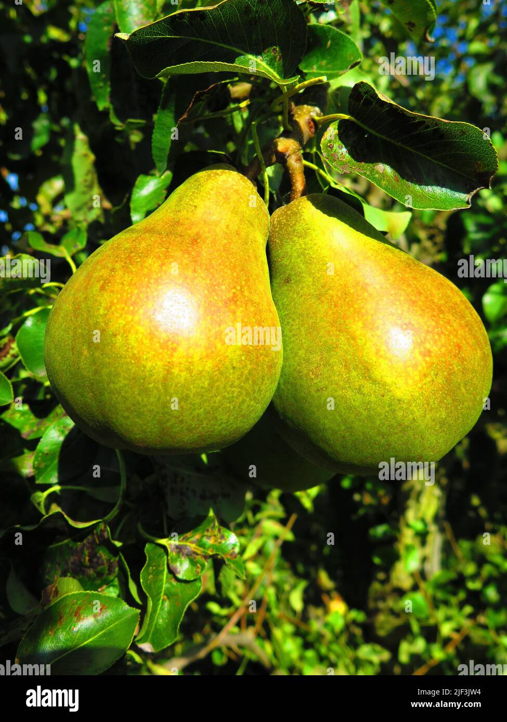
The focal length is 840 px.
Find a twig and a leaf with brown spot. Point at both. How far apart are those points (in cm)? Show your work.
Twig: pixel (236, 615), depth ~ 51.8 cm
Leaf with brown spot: pixel (79, 634), depth ~ 27.5 cm
Difference in the image plane ~ 8.2 cm
Depth difference = 51.8 - 27.5 = 24.3 cm
Straight-line distance = sqrt(difference in the image plane**2 + depth difference**2) = sqrt(8.2**2 + 24.3**2) = 25.6 cm
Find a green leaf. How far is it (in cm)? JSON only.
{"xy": [409, 151], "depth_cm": 29.3}
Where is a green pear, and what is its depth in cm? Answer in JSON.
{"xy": [173, 323], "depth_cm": 25.6}
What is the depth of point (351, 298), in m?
0.280
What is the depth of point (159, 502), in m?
0.346
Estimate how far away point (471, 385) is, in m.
0.282
